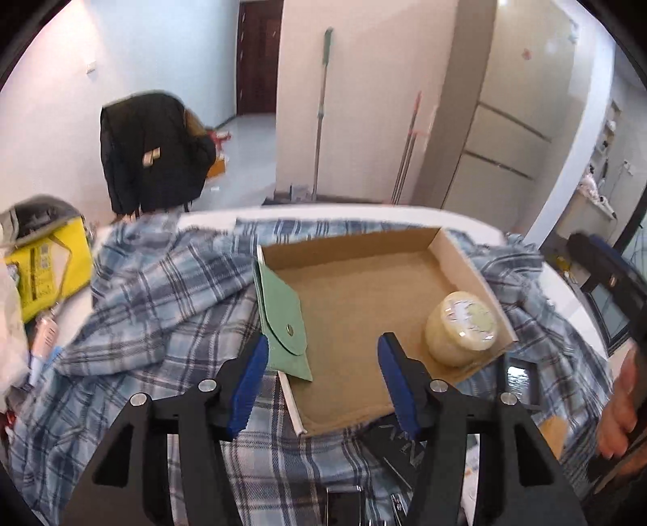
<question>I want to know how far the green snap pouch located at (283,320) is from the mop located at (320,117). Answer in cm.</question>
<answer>roughly 138.2 cm</answer>
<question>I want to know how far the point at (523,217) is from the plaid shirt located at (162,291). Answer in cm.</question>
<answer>roughly 166.4 cm</answer>
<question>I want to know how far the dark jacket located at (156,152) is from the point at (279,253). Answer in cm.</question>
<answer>roughly 113.8 cm</answer>
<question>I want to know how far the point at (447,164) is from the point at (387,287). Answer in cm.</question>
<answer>roughly 112.5 cm</answer>
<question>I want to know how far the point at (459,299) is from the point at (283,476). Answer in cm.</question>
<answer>roughly 22.4 cm</answer>
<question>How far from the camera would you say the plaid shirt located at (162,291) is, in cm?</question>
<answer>roughly 23.3 cm</answer>
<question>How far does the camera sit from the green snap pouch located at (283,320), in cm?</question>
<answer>roughly 19.8 cm</answer>
